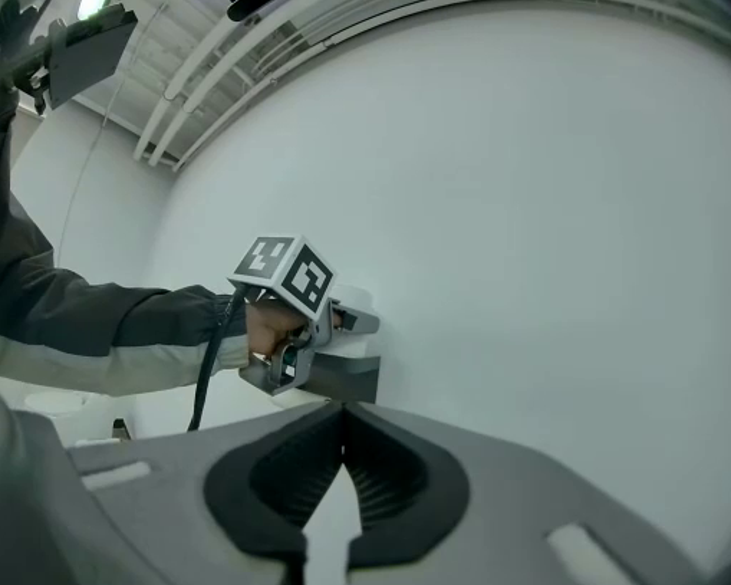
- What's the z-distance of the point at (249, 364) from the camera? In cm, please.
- Around 21.9 centimeters
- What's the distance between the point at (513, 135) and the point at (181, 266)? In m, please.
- Around 1.361 meters
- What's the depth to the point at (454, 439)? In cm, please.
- Around 7.0 centimeters
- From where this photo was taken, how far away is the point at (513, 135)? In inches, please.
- Around 14.0 inches
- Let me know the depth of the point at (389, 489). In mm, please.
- Around 68 millimeters
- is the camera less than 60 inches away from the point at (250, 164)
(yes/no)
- Yes
